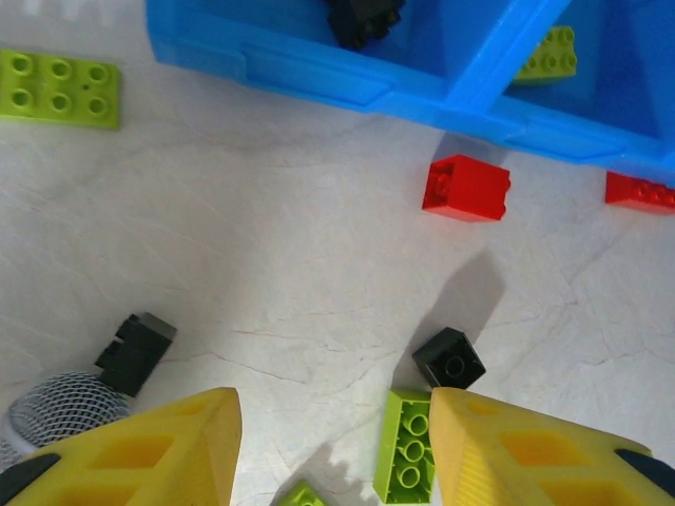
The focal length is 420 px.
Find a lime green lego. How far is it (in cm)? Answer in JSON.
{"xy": [43, 89], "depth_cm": 19.7}
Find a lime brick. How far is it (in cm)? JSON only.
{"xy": [552, 63], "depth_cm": 26.6}
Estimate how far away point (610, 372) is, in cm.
31.8
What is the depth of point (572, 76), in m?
0.296
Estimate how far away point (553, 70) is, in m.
0.264
